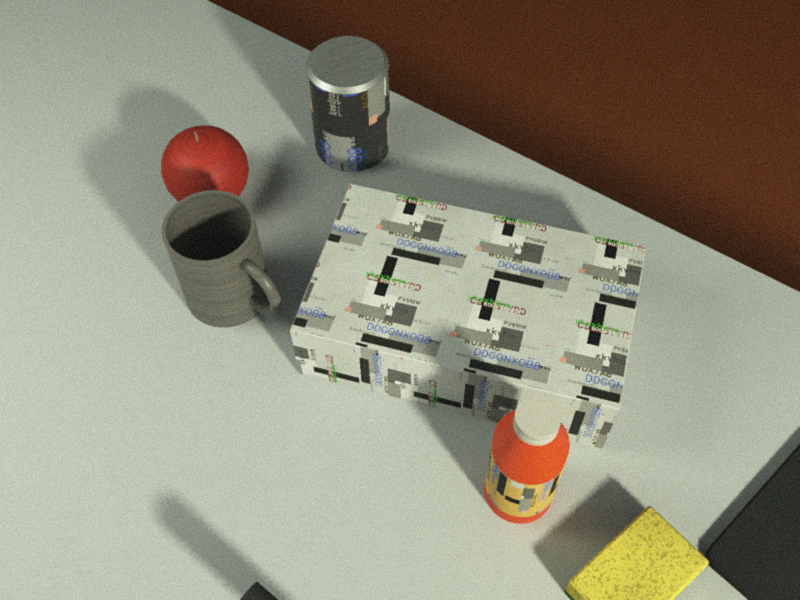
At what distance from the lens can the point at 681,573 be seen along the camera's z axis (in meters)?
0.636

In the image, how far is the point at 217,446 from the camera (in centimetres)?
72.3

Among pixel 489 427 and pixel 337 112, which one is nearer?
pixel 489 427

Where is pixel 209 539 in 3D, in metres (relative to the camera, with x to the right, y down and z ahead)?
(-0.143, 0.180, 0.682)

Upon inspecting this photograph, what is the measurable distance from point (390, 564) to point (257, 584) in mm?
116

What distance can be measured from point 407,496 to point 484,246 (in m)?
0.209

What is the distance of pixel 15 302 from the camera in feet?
2.626

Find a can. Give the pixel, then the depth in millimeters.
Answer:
(350,103), 799 millimeters

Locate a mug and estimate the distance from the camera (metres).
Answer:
(227, 277), 0.727 metres

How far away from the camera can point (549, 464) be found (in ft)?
1.994

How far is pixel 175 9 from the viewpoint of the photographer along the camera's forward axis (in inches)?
39.94

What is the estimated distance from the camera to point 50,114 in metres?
0.926

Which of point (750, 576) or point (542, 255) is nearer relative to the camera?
point (750, 576)

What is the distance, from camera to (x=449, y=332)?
2.288 feet

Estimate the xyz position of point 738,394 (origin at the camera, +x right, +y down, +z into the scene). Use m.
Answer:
(0.277, 0.077, 0.745)

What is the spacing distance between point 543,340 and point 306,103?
1.284 ft

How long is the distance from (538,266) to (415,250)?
0.100 m

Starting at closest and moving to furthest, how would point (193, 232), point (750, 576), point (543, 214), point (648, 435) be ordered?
point (750, 576), point (648, 435), point (193, 232), point (543, 214)

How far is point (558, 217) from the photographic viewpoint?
2.780 ft
